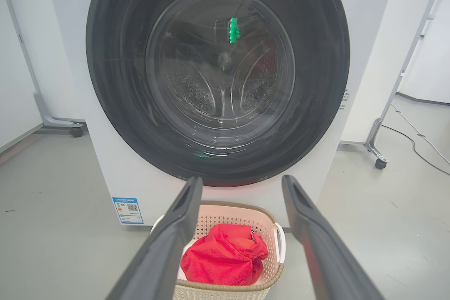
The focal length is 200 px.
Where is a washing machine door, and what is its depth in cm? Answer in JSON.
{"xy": [217, 79], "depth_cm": 37.1}
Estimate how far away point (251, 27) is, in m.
0.326
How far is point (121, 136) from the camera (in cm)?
38.5
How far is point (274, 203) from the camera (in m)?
0.519
